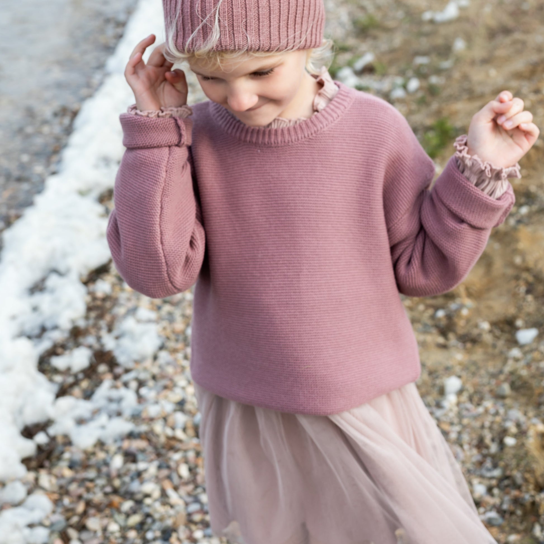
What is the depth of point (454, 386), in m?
3.28
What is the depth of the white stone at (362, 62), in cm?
620.3
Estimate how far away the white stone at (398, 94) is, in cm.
559.8
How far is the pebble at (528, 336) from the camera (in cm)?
339.6
